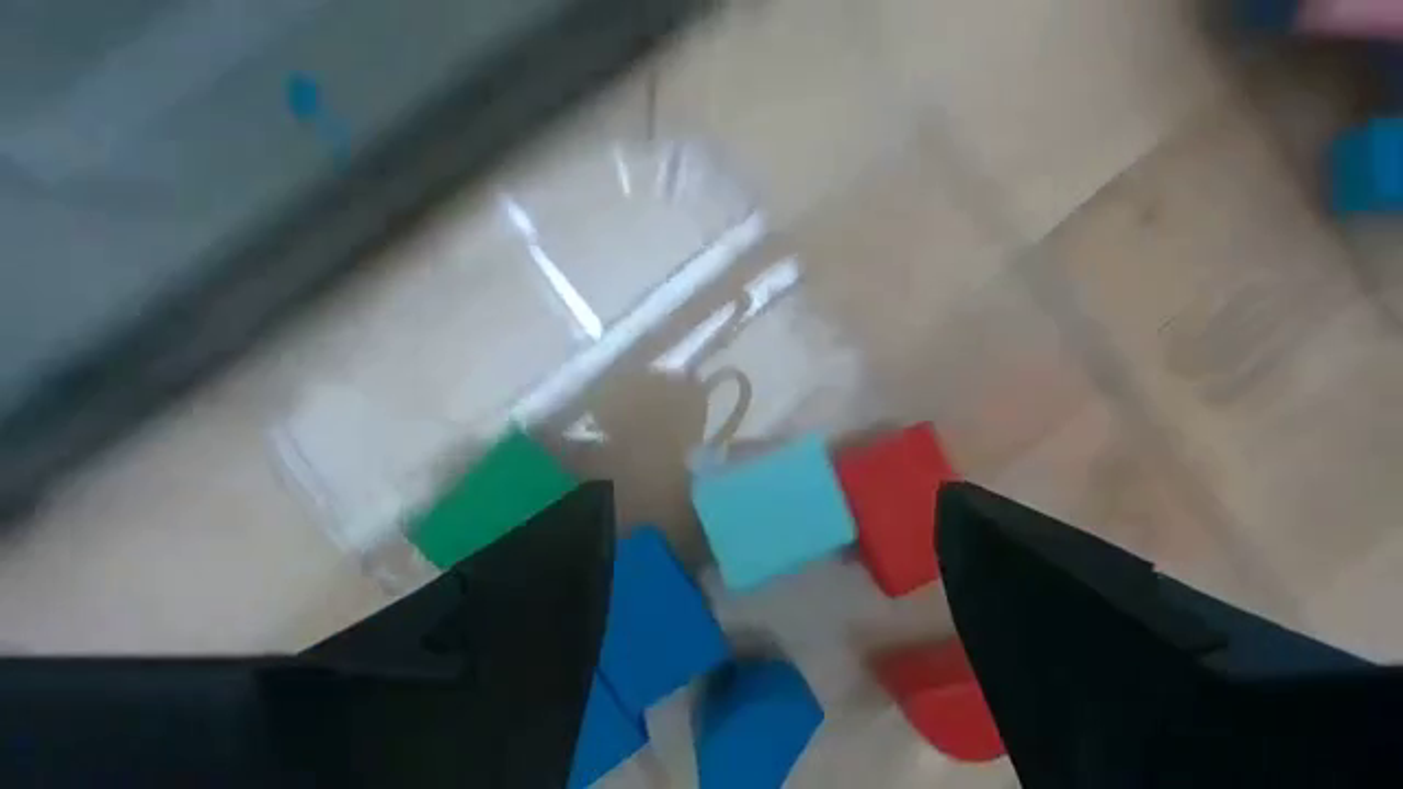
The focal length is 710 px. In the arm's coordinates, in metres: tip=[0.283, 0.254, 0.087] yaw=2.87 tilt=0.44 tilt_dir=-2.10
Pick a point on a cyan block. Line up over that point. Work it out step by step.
Cyan block: at (772, 516)
Going straight down, the gripper lands at: (712, 497)
Error right in the image ≈ 0.016 m
Error up in the image ≈ -0.005 m
Image right, in the arm's axes = (cos(yaw), sin(yaw)) = (cos(2.87), sin(2.87)) = (-0.963, 0.268)
Image up, in the arm's axes = (-sin(yaw), cos(yaw)) = (-0.268, -0.963)
Move = error right × image right + error up × image up = 0.016 × (-0.963, 0.268) + (-0.005) × (-0.268, -0.963) = (-0.014, 0.009) m
New position = tip + move = (0.283, 0.254) + (-0.014, 0.009) = (0.269, 0.263) m
Distance to move = √((-0.014)² + 0.009²) = 0.017 m
Lined up before moving (within 0.02 m)? 0.017 < 0.02, so yes
